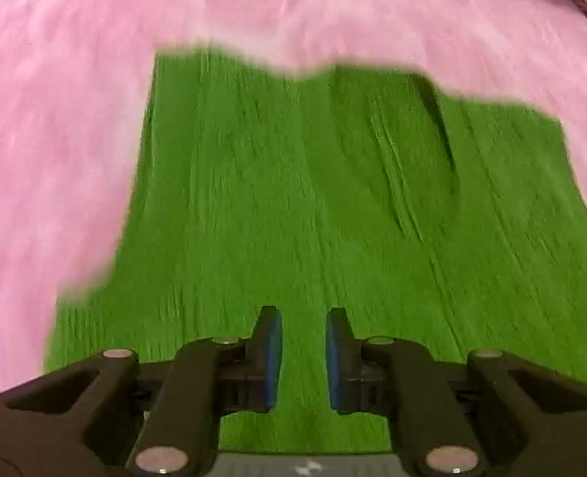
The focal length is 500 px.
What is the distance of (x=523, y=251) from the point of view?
0.280 meters

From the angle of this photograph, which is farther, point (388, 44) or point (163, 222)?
point (388, 44)

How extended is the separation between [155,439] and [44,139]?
0.257m

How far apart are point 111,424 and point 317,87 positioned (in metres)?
0.284

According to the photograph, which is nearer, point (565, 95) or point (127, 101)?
point (127, 101)

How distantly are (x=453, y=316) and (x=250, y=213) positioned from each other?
0.118m

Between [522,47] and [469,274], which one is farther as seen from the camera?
[522,47]

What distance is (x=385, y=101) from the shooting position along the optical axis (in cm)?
32.9

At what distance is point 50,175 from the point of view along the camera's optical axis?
25.8 centimetres

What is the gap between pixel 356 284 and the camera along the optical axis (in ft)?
0.796

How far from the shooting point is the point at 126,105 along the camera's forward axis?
300mm

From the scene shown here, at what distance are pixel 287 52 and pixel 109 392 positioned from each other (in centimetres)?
33.5

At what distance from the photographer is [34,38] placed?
1.026 ft

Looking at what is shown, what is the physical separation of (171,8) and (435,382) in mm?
373

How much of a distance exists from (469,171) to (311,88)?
11.9 centimetres

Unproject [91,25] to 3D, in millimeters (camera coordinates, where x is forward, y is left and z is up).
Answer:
(334, 158, 161)

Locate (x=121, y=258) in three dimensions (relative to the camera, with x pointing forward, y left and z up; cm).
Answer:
(22.8, 8.2, -1.0)

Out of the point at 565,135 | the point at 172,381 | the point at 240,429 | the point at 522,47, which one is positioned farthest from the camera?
the point at 522,47

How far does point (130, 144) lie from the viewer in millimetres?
284

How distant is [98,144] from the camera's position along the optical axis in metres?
0.278

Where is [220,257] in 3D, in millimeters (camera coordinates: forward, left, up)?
(236, 35, -9)

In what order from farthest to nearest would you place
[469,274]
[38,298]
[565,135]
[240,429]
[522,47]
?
[522,47], [565,135], [469,274], [38,298], [240,429]

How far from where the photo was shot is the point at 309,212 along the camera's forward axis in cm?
26.3
